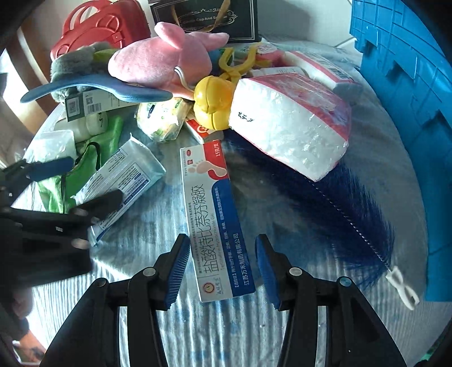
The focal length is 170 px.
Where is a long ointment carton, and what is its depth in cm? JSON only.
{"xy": [212, 220], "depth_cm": 11.5}
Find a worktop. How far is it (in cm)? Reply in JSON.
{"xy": [207, 334], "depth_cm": 10.7}
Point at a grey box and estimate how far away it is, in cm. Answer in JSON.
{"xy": [84, 106], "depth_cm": 15.6}
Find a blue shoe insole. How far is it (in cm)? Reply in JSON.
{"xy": [106, 84], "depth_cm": 14.5}
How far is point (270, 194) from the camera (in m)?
0.15
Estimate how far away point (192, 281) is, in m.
0.13
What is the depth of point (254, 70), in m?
0.18
